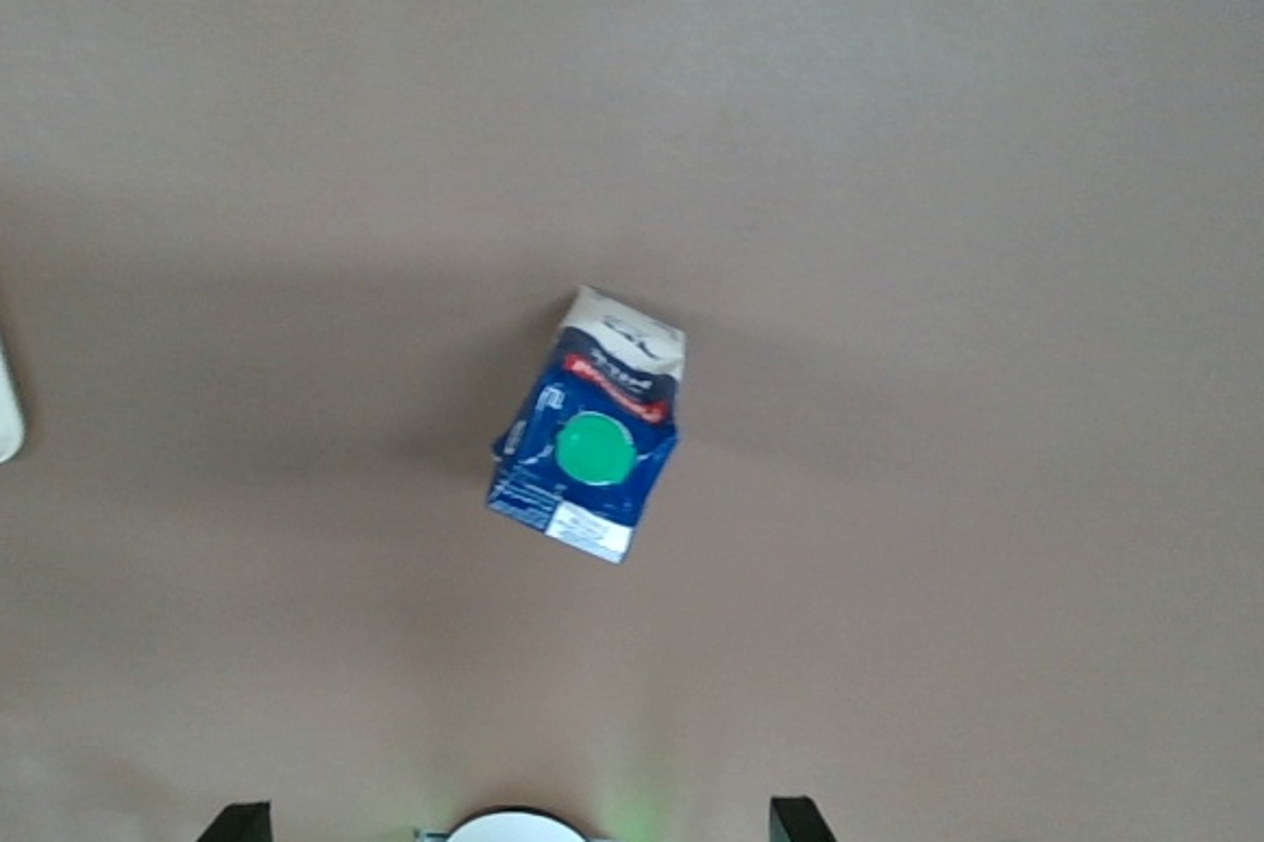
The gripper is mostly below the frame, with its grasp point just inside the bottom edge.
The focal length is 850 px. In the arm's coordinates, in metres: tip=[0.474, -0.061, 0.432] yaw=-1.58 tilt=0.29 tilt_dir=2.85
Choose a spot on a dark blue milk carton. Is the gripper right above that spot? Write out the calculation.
Dark blue milk carton: pixel (588, 442)
Going straight down, the gripper lands at: (591, 432)
Offset right in the picture ≈ -0.002 m
Offset up in the picture ≈ -0.005 m
Picture right, in the arm's axes = (cos(yaw), sin(yaw)) = (cos(-1.58), sin(-1.58)) = (-0.009, -1.000)
Picture up, in the arm's axes = (-sin(yaw), cos(yaw)) = (1.000, -0.009)
Move = offset right * picture right + offset up * picture up = -0.002 * (-0.009, -1.000) + (-0.005) * (1.000, -0.009) = (-0.005, 0.002) m
Target = tip + move = (0.474, -0.061) + (-0.005, 0.002) = (0.469, -0.059) m
Distance to move = sqrt((-0.005)^2 + 0.002^2) = 0.005 m
Lined up (within 0.02 m)? 0.005 < 0.02, so yes
